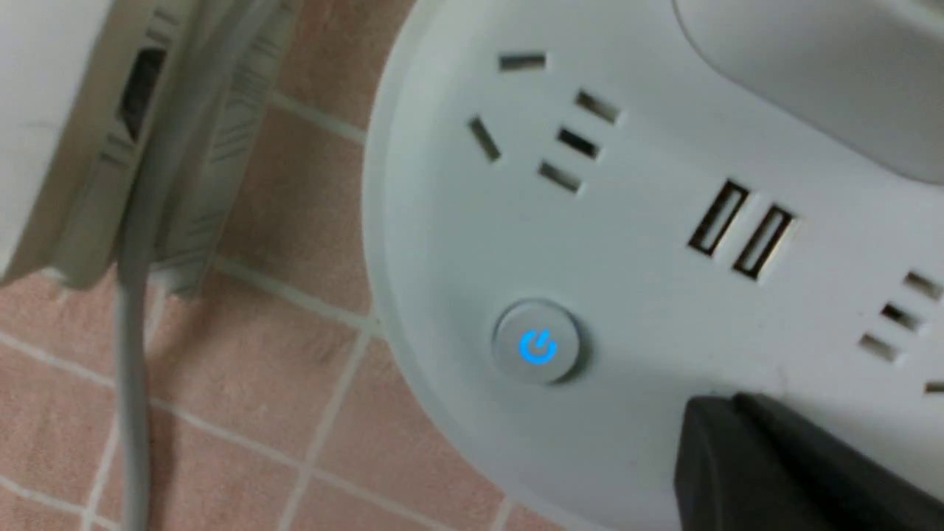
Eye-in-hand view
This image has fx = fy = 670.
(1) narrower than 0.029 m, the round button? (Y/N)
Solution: Y
